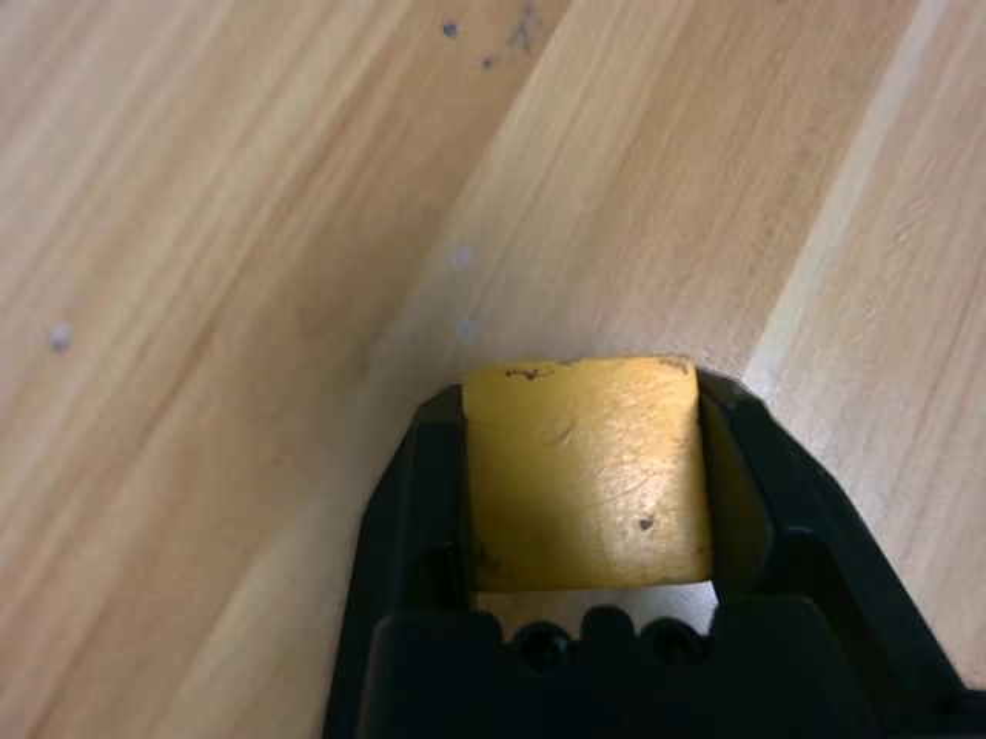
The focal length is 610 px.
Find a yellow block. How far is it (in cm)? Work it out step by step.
Location: (589, 474)
Edges: (578, 361), (596, 588)
Apparent span = √((596 − 578)² + (588 − 361)²) = 228 px
Actual span ≈ 4.0 cm
Distance = focal length × actual span / apparent span = 610 × 4.0 / 228 = 10.7 cm
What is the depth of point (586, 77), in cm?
15.3
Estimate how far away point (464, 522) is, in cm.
8.8
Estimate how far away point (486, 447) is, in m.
0.11
